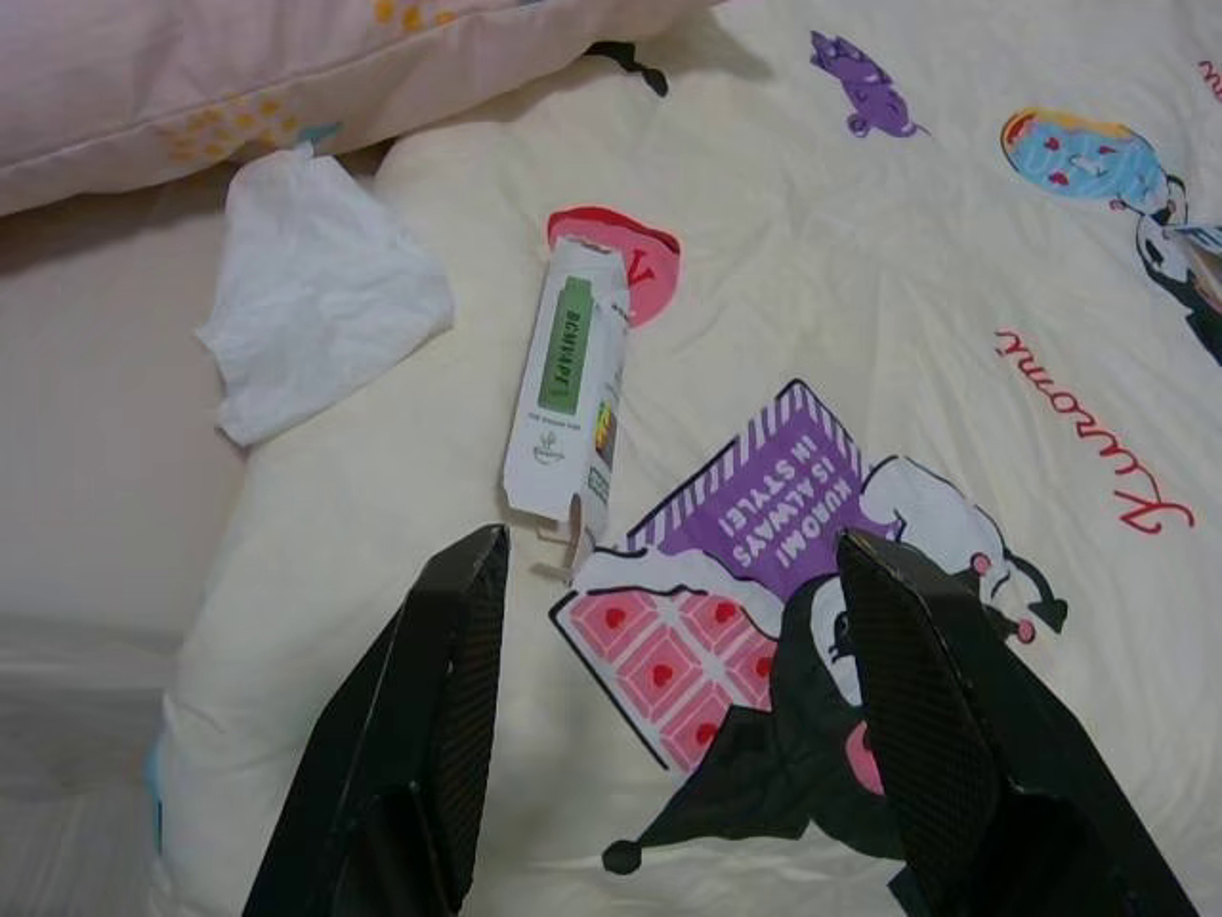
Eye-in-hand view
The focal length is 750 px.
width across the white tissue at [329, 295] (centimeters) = 9.2
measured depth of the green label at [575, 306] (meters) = 0.332
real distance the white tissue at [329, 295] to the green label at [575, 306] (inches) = 4.0
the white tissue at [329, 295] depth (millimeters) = 293
